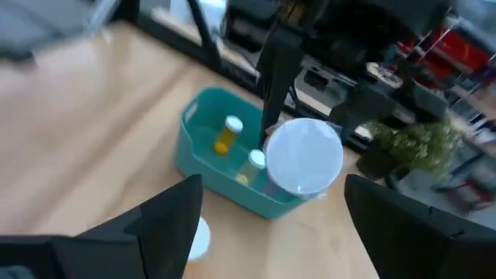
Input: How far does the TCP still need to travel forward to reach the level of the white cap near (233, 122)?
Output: 260mm
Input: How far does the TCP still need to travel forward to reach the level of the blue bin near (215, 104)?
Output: 301mm
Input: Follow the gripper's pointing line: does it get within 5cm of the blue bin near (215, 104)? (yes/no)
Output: no
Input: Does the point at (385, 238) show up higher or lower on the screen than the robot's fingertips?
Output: lower
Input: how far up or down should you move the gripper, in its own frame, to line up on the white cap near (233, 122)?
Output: down: 50mm
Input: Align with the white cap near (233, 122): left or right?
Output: left
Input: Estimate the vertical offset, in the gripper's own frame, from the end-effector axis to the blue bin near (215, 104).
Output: down: 31mm
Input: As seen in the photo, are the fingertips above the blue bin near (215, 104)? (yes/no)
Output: no
